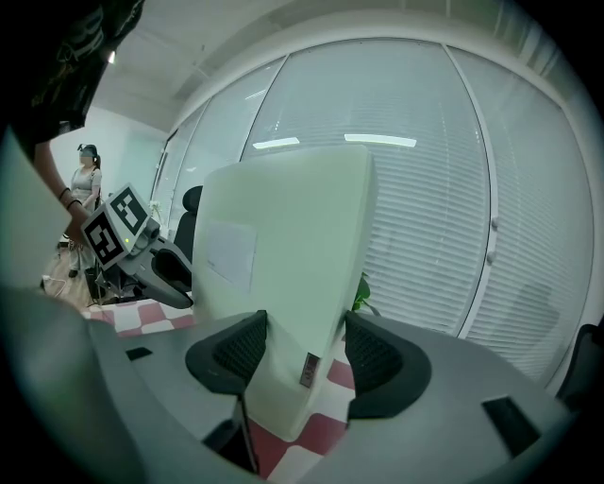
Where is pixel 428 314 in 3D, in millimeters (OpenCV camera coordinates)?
(401, 235, 343)

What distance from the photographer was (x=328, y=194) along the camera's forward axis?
89mm

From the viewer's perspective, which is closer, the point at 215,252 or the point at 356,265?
the point at 356,265

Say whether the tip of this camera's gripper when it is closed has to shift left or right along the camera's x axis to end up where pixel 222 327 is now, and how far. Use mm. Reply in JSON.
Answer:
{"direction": "left", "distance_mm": 36}

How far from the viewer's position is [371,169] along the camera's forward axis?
0.083 meters

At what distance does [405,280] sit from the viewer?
0.385 metres

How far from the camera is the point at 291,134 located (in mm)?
571

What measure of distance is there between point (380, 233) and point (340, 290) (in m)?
0.410

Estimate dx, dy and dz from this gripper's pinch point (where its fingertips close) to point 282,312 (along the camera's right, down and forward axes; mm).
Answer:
(-9, -1, -9)

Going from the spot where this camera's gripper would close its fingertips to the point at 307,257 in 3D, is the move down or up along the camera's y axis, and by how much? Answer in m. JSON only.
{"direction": "up", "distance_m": 0.043}

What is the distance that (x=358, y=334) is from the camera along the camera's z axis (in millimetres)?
71

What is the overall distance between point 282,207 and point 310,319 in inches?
3.20

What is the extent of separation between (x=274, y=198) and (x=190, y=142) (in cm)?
187.6

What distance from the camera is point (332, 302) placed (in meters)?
0.082

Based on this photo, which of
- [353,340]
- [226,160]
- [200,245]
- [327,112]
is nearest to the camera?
[353,340]

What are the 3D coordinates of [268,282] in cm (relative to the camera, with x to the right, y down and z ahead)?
(-2.7, 3.1, 10.3)

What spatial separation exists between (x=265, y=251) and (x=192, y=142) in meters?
1.818

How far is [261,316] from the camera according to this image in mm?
94

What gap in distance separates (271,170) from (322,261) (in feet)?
0.272

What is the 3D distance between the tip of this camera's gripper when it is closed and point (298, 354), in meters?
0.035

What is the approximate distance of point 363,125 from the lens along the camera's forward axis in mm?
439

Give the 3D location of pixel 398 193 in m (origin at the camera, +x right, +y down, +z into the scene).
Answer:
(0.304, -0.156, 0.399)

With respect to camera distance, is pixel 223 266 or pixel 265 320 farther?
pixel 223 266

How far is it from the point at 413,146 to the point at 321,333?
0.607m

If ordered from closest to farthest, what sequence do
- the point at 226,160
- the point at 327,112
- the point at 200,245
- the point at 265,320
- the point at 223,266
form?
1. the point at 265,320
2. the point at 223,266
3. the point at 200,245
4. the point at 327,112
5. the point at 226,160

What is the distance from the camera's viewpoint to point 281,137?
593mm

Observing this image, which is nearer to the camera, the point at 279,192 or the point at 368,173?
the point at 368,173
